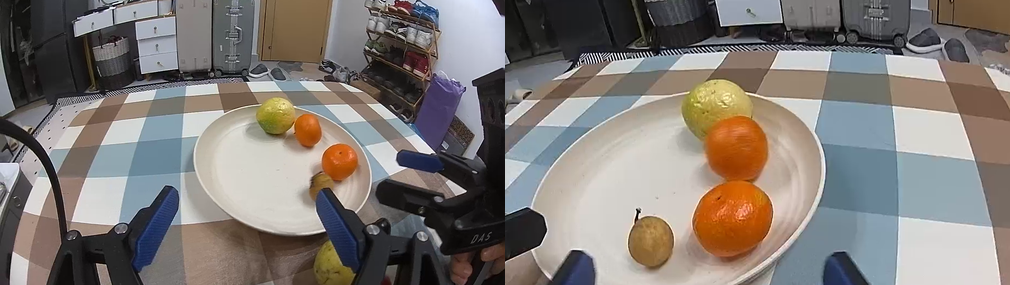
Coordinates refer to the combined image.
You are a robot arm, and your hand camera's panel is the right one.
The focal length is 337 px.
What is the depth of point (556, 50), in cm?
234.8
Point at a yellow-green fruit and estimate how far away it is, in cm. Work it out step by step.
Pixel: (716, 111)
Edge pixels: (684, 121), (745, 91)
Apparent span = √((745 − 684)² + (121 − 91)²) = 68 px
Physical span ≈ 4.8 cm
Distance = focal length × physical span ÷ apparent span = 337 × 4.8 ÷ 68 = 23.8 cm
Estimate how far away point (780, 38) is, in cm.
168.4
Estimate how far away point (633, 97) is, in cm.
37.0
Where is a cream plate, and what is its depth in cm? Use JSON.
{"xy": [606, 186], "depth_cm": 24.7}
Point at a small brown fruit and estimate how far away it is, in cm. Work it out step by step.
Pixel: (651, 241)
Edge pixels: (644, 265), (658, 217)
Apparent span = √((658 − 644)² + (265 − 217)²) = 50 px
Physical span ≈ 2.8 cm
Distance = focal length × physical span ÷ apparent span = 337 × 2.8 ÷ 50 = 18.9 cm
